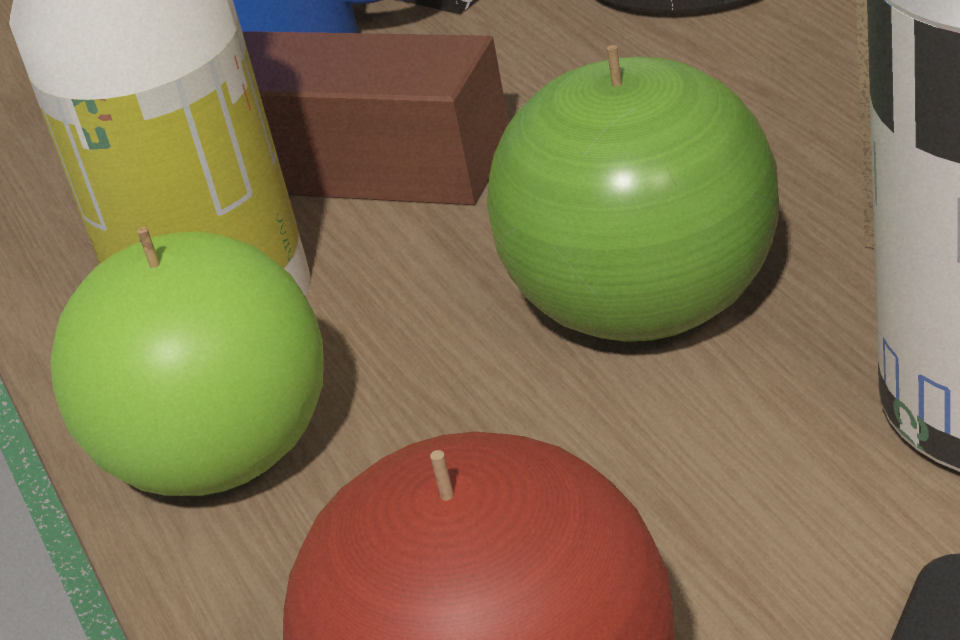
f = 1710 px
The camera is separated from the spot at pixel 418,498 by thirty-one centimetres.
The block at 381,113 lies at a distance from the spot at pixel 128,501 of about fourteen centimetres.
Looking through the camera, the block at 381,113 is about fifty centimetres away.
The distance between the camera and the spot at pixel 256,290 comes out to forty centimetres.
